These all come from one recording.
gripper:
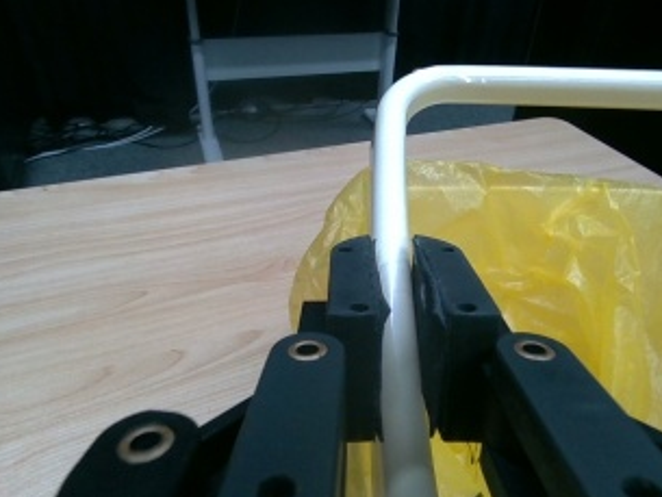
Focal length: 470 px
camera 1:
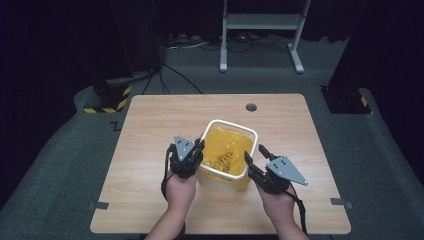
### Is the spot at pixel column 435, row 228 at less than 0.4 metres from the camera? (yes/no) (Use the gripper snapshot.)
Yes.

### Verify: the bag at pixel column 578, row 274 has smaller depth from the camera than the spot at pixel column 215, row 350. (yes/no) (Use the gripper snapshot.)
Yes.

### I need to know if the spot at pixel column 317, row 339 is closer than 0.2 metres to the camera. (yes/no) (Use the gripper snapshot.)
Yes.

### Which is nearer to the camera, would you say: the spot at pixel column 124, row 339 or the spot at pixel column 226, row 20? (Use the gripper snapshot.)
The spot at pixel column 124, row 339.

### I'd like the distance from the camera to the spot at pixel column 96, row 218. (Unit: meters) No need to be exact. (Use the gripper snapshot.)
Around 0.40 metres.

